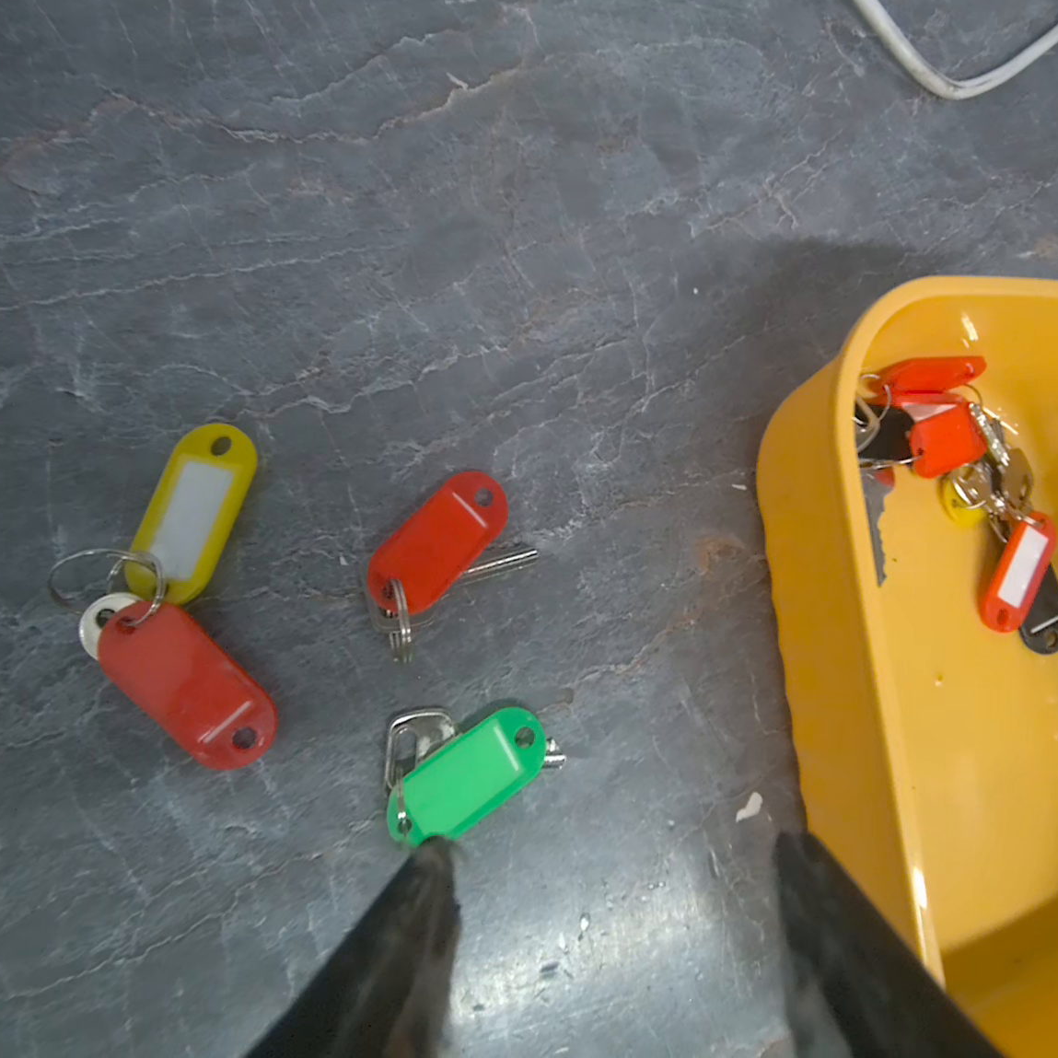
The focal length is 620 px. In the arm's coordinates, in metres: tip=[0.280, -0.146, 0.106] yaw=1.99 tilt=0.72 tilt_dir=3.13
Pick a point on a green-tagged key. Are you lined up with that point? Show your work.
Green-tagged key: pixel (470, 772)
Going straight down, the gripper lands at: (503, 748)
Error right in the image ~ -0.009 m
Error up in the image ~ -0.006 m
Image right, in the arm's axes = (cos(yaw), sin(yaw)) = (cos(1.99), sin(1.99)) = (-0.407, 0.913)
Image up, in the arm's axes = (-sin(yaw), cos(yaw)) = (-0.913, -0.407)
Move = error right * image right + error up * image up = -0.009 * (-0.407, 0.913) + (-0.006) * (-0.913, -0.407) = (0.009, -0.006) m
Target = tip + move = (0.280, -0.146) + (0.009, -0.006) = (0.289, -0.152) m
Distance to move = sqrt(0.009**2 + (-0.006)**2) = 0.011 m
Lined up (within 0.02 m)? 0.011 < 0.02, so yes
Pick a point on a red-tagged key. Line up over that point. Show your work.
Red-tagged key: pixel (170, 668)
Going straight down, the gripper lands at: (503, 748)
Error right in the image ~ -0.087 m
Error up in the image ~ 0.024 m
Image right, in the arm's axes = (cos(yaw), sin(yaw)) = (cos(1.99), sin(1.99)) = (-0.407, 0.913)
Image up, in the arm's axes = (-sin(yaw), cos(yaw)) = (-0.913, -0.407)
Move = error right * image right + error up * image up = -0.087 * (-0.407, 0.913) + 0.024 * (-0.913, -0.407) = (0.013, -0.089) m
Target = tip + move = (0.280, -0.146) + (0.013, -0.089) = (0.293, -0.235) m
Distance to move = sqrt(0.013**2 + (-0.089)**2) = 0.090 m
Lined up to begin with (within 0.02 m)? 0.090 >= 0.02, so no
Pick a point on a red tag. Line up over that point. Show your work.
Red tag: pixel (1011, 591)
Going straight down, the gripper lands at: (503, 748)
Error right in the image ~ 0.203 m
Error up in the image ~ 0.048 m
Image right, in the arm's axes = (cos(yaw), sin(yaw)) = (cos(1.99), sin(1.99)) = (-0.407, 0.913)
Image up, in the arm's axes = (-sin(yaw), cos(yaw)) = (-0.913, -0.407)
Move = error right * image right + error up * image up = 0.203 * (-0.407, 0.913) + 0.048 * (-0.913, -0.407) = (-0.126, 0.166) m
Target = tip + move = (0.280, -0.146) + (-0.126, 0.166) = (0.154, 0.020) m
Distance to move = sqrt((-0.126)**2 + 0.166**2) = 0.208 m
Lined up to begin with (within 0.02 m)? 0.208 >= 0.02, so no
